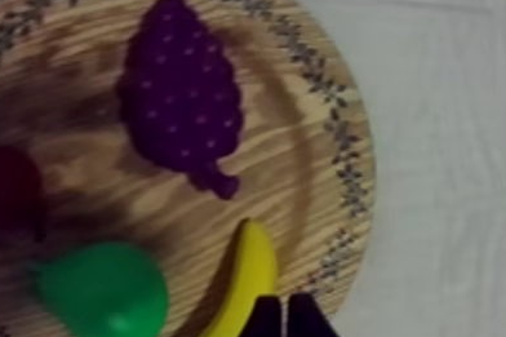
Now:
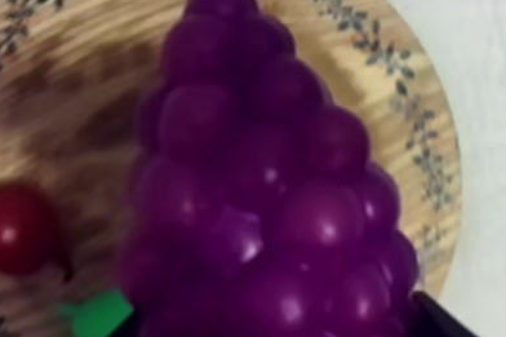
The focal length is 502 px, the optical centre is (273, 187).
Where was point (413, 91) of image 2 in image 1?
[343, 117]
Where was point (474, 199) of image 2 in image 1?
[384, 213]
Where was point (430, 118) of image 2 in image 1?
[354, 141]
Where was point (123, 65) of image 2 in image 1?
[115, 63]
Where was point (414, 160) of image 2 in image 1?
[338, 174]
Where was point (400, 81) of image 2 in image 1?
[334, 109]
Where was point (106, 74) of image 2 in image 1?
[100, 68]
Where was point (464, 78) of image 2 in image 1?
[385, 114]
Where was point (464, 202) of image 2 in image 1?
[375, 213]
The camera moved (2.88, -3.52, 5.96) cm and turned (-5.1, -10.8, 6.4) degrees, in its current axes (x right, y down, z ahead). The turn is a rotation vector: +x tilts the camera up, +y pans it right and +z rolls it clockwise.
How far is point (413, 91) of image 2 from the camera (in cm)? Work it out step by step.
Match in image 1: (343, 117)
Lens distortion: too large to triangulate
Estimated depth ≈ 29.1 cm
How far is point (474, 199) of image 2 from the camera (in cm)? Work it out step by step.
Match in image 1: (384, 213)
Lens distortion: too large to triangulate
Estimated depth ≈ 31.2 cm
